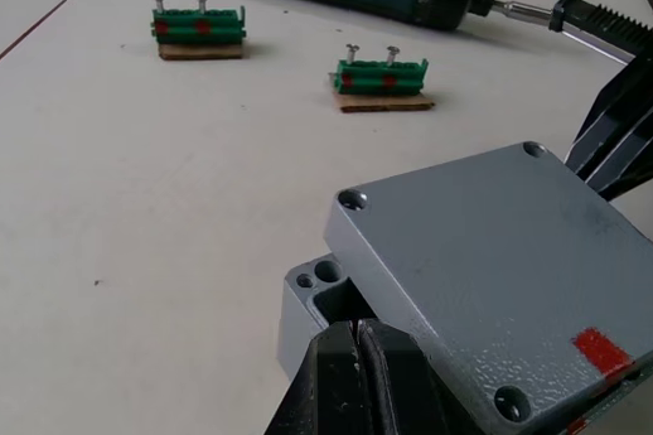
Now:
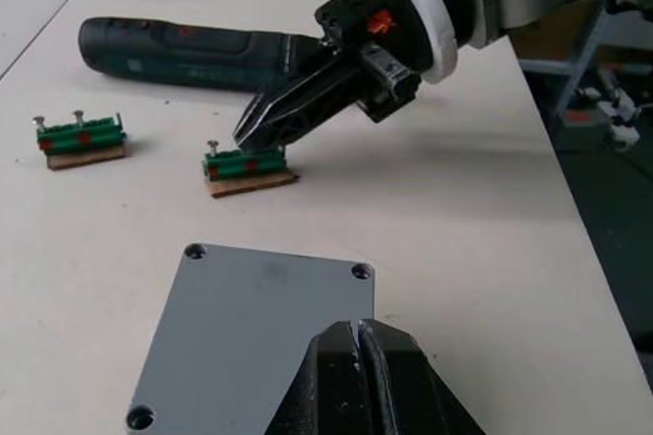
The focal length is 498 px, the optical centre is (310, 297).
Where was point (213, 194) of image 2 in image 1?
[342, 108]
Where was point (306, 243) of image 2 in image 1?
hidden
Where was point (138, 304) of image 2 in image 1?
[260, 208]
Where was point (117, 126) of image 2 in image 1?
[240, 22]
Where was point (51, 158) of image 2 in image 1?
[162, 46]
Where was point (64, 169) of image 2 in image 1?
[177, 61]
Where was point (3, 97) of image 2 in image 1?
out of view
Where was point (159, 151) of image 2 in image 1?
[278, 58]
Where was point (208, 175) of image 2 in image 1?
[339, 86]
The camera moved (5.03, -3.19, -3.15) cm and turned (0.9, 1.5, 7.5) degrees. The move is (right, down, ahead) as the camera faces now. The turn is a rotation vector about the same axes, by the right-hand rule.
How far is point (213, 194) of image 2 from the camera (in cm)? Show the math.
In image 1: (342, 108)
Lens distortion: small
With the camera's turn undone = (342, 108) rotated by (-0.9, -1.5, -7.5) degrees = (305, 115)
Parallax in x = 305 − 213 = 92 px
Pixels from centre = 305 − 310 = -5 px
Depth = (focal length × move right − pixels from centre × move ahead) / parallax = (498 × 5.03 − (-5) × (-3.15)) / 92 = (2504.94 − 15.75) / 92 = 2489.19 / 92 = 27.1 cm
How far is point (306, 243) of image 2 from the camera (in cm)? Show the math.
In image 1: hidden, so can't triangulate
Depth ≈ 25.8 cm
